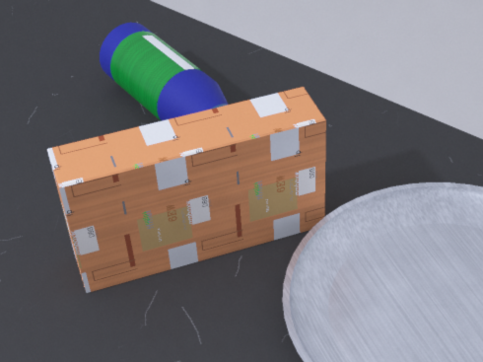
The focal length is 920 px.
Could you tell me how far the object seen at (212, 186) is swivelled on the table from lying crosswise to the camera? approx. 19 deg
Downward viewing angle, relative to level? approx. 41 deg
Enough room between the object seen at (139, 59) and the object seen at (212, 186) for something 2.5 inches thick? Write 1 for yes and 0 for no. 0
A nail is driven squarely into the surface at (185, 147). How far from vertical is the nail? approx. 0 deg
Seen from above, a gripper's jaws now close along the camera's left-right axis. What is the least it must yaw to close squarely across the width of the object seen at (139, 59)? approx. 34 deg
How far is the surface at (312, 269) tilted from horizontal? approx. 23 deg
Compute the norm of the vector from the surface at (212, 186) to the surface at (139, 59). approx. 6.1 inches
